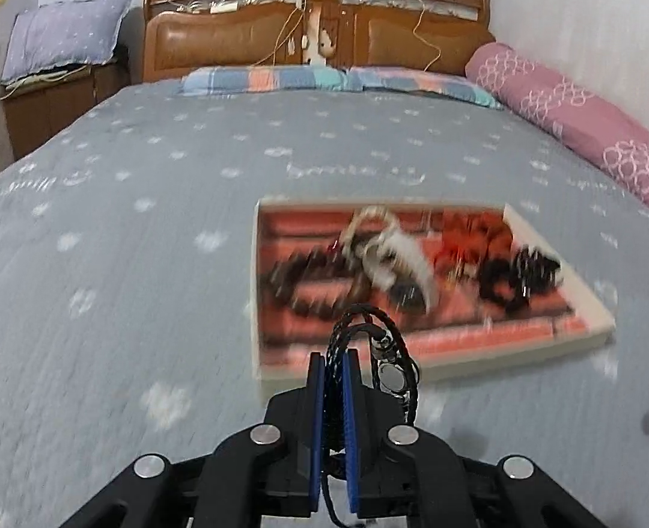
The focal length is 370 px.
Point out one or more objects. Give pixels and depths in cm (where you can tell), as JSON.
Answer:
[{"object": "tray", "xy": [596, 313], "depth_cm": 29.9}, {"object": "black braided cord bracelet", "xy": [384, 346]}]

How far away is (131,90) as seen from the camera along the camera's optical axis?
1307mm

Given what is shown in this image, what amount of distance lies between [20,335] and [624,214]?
960mm

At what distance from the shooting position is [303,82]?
4.122ft

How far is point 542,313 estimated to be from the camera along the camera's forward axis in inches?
13.05

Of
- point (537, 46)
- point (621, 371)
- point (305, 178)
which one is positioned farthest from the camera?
point (537, 46)

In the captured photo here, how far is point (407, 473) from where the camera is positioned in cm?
6.3

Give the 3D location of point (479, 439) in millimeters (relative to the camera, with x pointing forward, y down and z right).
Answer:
(222, 122, 108)

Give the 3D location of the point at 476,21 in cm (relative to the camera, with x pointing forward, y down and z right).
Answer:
(156.7, -131.4, 81.0)

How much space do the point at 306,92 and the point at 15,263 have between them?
1114mm

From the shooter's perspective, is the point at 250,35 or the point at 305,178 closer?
the point at 305,178

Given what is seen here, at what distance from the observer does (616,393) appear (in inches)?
9.59

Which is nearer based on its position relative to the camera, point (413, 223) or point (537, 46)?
point (413, 223)

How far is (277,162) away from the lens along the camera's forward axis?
0.627 m

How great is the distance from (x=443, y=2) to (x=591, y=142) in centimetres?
123.2

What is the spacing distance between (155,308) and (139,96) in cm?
124.5

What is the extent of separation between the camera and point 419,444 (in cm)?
6.7

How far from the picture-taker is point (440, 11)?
154.4 cm
